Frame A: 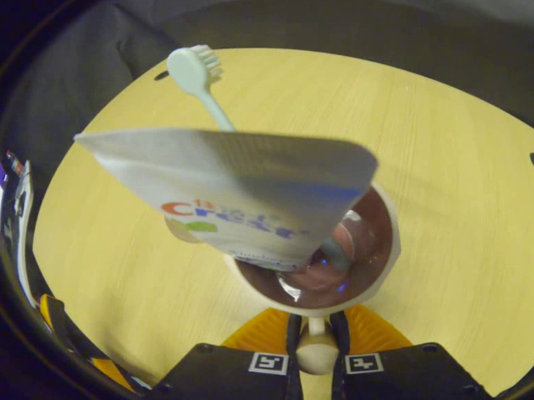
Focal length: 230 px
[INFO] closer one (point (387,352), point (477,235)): point (387,352)
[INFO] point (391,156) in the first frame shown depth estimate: 22 cm
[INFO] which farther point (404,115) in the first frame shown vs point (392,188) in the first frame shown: point (404,115) in the first frame shown
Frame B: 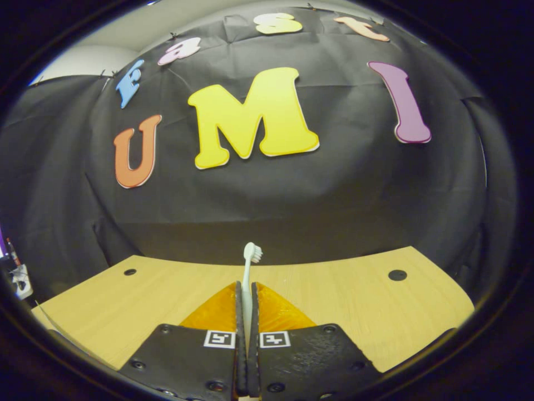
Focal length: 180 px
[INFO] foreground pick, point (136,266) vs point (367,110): point (367,110)
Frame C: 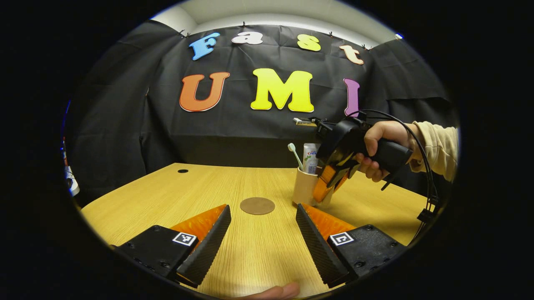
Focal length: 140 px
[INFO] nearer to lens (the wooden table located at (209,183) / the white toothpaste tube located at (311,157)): the white toothpaste tube
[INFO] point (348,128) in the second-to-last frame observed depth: 37 cm
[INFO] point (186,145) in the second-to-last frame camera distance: 49 cm
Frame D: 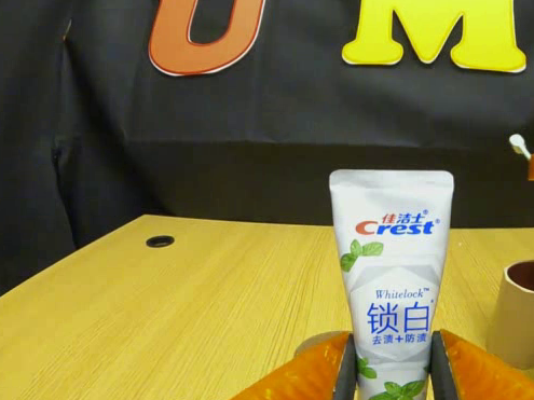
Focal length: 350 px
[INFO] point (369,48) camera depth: 53 cm
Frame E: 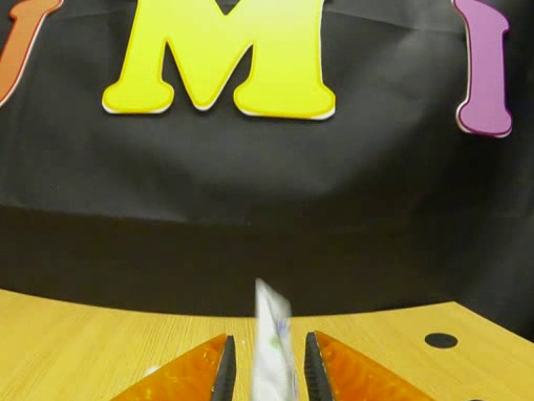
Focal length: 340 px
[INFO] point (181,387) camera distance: 9 cm
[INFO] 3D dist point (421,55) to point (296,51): 22 cm
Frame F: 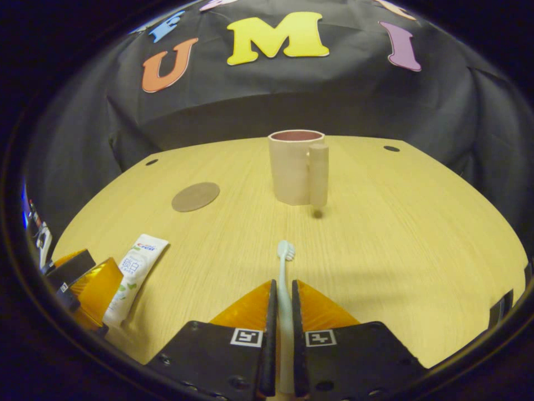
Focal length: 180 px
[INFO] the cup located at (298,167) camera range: 23 cm
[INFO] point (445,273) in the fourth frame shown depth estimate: 42 cm
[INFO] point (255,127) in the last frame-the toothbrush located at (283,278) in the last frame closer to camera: the toothbrush located at (283,278) in the last frame
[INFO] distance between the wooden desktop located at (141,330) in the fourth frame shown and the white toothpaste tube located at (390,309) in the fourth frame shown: 33 cm
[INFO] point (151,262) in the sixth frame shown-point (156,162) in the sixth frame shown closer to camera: point (151,262) in the sixth frame shown
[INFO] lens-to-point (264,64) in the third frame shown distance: 62 cm
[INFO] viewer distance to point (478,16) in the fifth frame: 47 cm
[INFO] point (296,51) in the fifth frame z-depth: 45 cm
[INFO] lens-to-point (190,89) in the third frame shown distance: 59 cm
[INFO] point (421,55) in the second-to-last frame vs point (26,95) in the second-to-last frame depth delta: 7 cm
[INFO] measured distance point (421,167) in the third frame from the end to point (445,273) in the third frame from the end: 23 cm
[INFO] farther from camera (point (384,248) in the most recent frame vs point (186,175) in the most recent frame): point (186,175) in the most recent frame
